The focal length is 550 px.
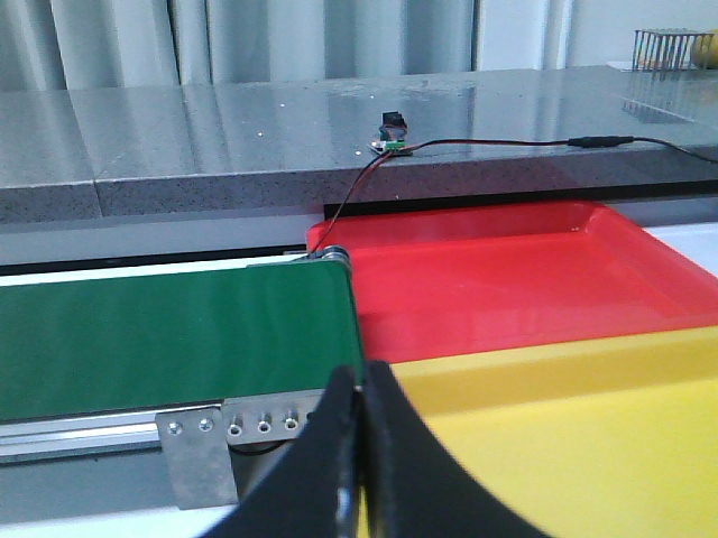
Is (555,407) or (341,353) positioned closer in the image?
(341,353)

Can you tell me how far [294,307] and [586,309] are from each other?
265 millimetres

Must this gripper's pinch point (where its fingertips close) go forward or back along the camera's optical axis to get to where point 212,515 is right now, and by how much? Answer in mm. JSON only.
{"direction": "forward", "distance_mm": 192}

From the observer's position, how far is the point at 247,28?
1.112 metres

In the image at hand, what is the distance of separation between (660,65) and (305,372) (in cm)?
109.1

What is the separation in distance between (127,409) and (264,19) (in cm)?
100.5

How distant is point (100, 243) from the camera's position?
0.582 meters

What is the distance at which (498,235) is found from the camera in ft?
1.982

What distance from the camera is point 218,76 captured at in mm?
1100

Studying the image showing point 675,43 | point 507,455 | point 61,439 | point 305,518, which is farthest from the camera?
point 675,43

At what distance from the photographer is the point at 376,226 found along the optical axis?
0.590 metres

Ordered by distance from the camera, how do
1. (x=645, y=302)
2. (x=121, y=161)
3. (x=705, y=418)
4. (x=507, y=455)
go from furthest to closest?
(x=121, y=161) → (x=645, y=302) → (x=705, y=418) → (x=507, y=455)

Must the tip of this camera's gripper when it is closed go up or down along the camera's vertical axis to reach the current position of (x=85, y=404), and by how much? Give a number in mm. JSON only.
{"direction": "down", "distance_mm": 45}

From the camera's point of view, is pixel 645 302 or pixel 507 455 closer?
pixel 507 455

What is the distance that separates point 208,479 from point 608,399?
10.25 inches

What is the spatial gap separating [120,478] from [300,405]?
13.2cm

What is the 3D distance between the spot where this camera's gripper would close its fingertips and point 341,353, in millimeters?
205

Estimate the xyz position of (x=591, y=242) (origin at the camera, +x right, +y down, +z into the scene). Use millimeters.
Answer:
(250, -14, 589)

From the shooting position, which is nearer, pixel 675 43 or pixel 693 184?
pixel 693 184

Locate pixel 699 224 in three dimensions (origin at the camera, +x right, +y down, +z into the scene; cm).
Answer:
(39.0, -3.6, 63.2)

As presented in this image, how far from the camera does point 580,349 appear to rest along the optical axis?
0.375 m

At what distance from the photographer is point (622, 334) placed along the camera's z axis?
0.390 meters

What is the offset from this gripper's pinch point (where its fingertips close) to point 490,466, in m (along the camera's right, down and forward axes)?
(0.076, 0.092, 0.211)

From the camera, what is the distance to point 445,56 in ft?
3.918

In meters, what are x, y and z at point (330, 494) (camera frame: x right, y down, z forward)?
(-0.003, 0.030, 0.069)

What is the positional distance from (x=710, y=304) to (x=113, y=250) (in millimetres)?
561

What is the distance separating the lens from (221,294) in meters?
0.386
